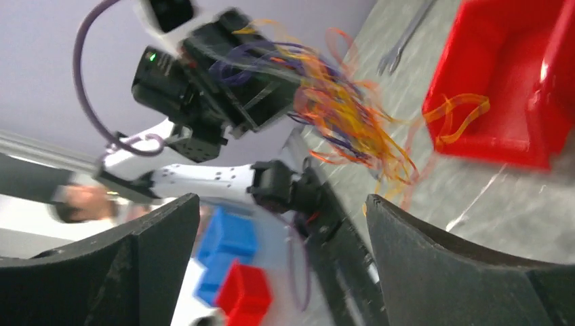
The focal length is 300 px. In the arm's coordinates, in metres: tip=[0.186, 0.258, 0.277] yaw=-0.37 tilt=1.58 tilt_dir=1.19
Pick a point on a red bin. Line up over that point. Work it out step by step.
Red bin: at (514, 81)
Going straight down, the gripper lands at: (533, 289)
Gap right in the picture ≈ 0.086 m (measured parallel to the ground, though from here the point appears left of the landing spot)
Gap up in the picture ≈ 0.196 m
Picture right, in the arm's axes = (cos(yaw), sin(yaw)) = (cos(-0.37), sin(-0.37)) = (0.932, -0.362)
Picture up, in the arm's axes = (-sin(yaw), cos(yaw)) = (0.362, 0.932)
Move = gap right * picture right + gap up * picture up = 0.086 * (0.932, -0.362) + 0.196 * (0.362, 0.932) = (0.151, 0.152) m
New position = tip + move = (0.186, 0.258) + (0.151, 0.152) = (0.337, 0.410) m
Distance to move = sqrt(0.151^2 + 0.152^2) = 0.214 m
Lined up before moving (within 0.02 m)? 0.214 >= 0.02, so no
